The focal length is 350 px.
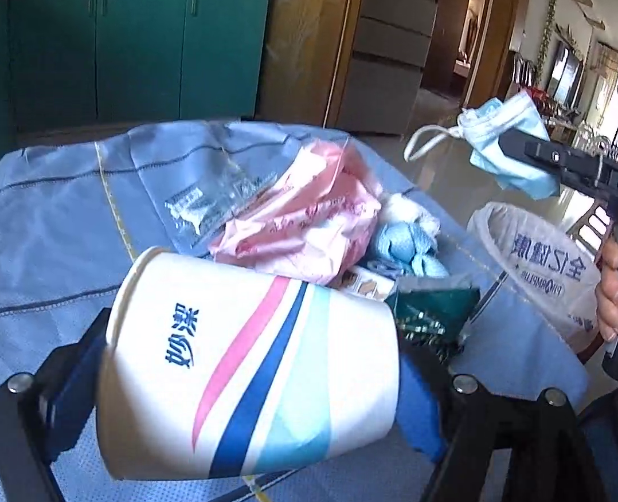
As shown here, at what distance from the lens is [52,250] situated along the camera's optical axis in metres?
0.229

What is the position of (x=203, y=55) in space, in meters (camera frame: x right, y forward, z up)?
(-0.486, 1.472, 0.951)

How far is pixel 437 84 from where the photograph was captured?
4669 millimetres

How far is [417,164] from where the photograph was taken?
78.07 inches

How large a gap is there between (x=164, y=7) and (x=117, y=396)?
5.597 feet

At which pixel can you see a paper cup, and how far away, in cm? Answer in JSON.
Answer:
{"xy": [245, 360], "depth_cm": 9.3}

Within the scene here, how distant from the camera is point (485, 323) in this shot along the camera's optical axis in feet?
0.946

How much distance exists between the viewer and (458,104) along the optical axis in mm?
4202

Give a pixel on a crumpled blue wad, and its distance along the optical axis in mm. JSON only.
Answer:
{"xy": [404, 246], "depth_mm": 280}

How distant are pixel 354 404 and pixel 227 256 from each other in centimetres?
15.5

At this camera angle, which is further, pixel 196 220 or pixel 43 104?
pixel 43 104

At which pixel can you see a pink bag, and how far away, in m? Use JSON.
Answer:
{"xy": [302, 218], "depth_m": 0.247}

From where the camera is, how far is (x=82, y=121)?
135.7 centimetres

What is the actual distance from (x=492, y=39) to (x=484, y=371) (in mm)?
4616

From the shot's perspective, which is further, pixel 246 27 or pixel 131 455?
pixel 246 27

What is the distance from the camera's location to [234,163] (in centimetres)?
40.5

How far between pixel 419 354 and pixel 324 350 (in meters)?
0.029

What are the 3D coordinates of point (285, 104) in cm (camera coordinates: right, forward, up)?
(-9.4, 157.1, 69.1)

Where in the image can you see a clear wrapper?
(207, 200)

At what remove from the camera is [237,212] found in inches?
9.26

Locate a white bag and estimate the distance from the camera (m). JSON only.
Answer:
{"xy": [536, 264], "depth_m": 0.559}

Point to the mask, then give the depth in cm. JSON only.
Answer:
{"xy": [493, 126], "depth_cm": 19.7}
